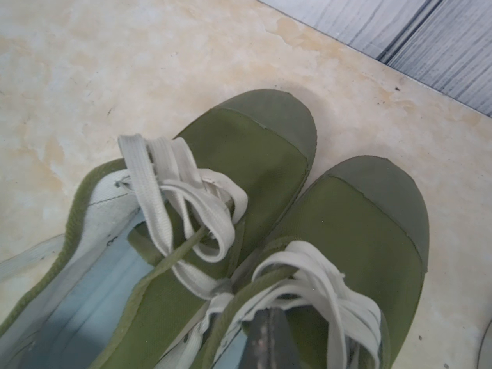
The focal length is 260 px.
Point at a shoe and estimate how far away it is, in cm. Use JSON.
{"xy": [96, 323], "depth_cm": 16.4}
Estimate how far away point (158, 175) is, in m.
0.135
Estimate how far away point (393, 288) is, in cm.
16.3
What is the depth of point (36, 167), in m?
0.221
